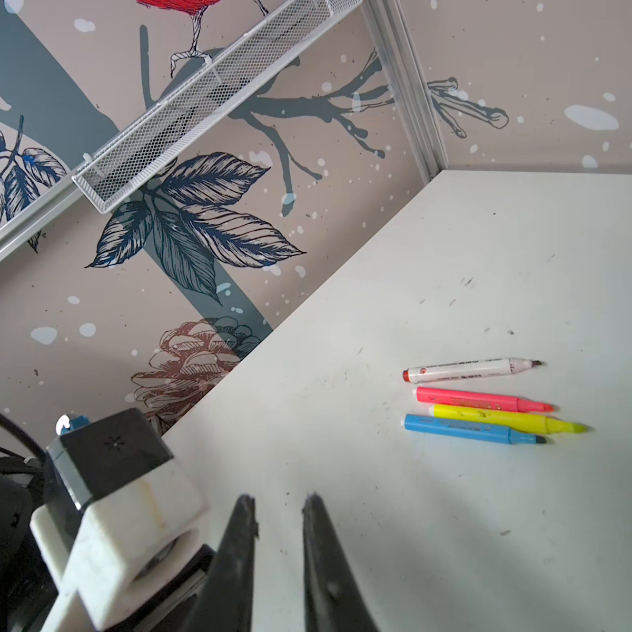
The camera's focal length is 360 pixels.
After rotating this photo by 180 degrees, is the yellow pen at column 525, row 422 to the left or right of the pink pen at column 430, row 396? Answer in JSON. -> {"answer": "left"}
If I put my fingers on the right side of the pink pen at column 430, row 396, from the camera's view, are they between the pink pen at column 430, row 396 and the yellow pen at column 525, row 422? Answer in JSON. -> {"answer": "yes"}
